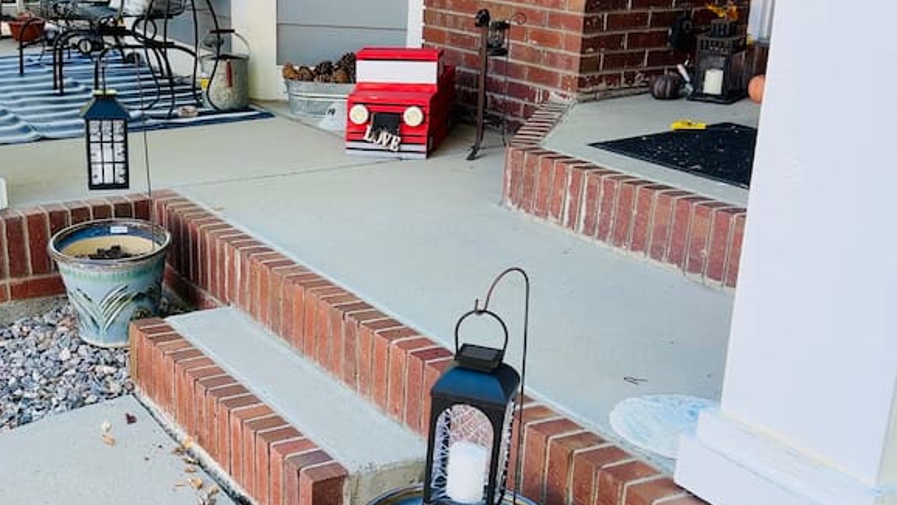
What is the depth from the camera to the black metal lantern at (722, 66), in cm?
416.4
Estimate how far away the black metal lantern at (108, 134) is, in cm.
362.1
